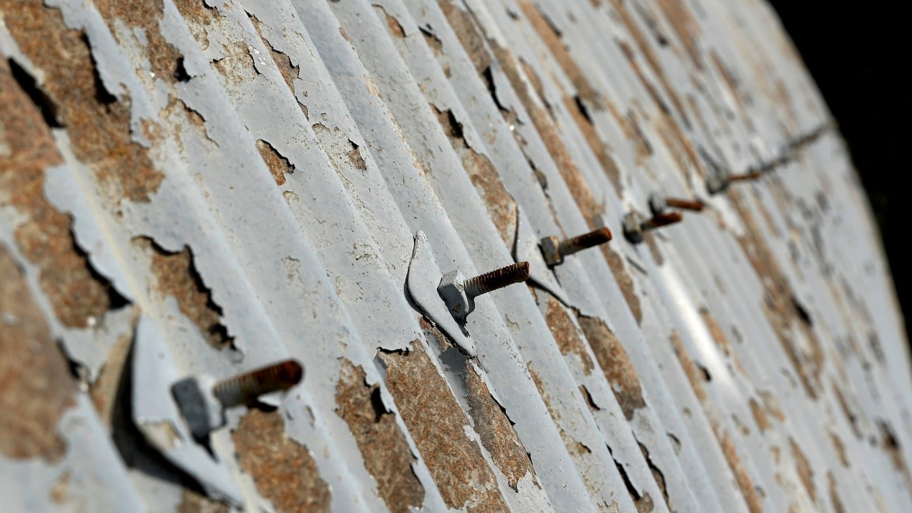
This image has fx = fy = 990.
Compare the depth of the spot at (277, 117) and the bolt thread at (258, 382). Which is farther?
spot at (277, 117)
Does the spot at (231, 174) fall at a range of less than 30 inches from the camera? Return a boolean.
true
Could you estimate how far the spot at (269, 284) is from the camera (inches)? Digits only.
12.8
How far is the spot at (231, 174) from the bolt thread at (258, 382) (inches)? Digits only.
3.2
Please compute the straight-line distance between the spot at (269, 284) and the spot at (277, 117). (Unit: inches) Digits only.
2.6
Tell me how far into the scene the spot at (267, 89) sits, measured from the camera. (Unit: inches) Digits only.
14.0
